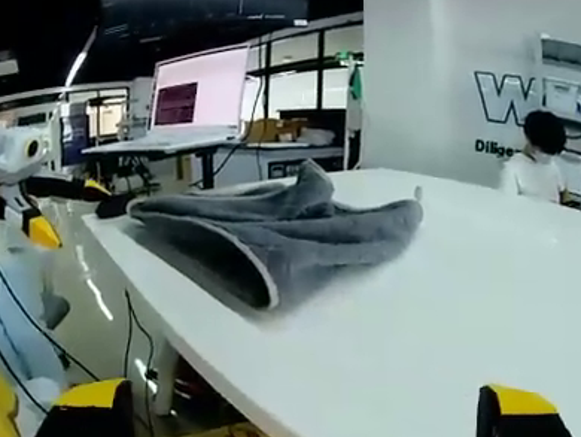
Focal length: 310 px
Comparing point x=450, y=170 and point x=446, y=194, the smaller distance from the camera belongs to point x=446, y=194.
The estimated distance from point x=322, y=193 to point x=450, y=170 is 283 centimetres.
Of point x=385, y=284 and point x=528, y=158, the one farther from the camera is point x=528, y=158.
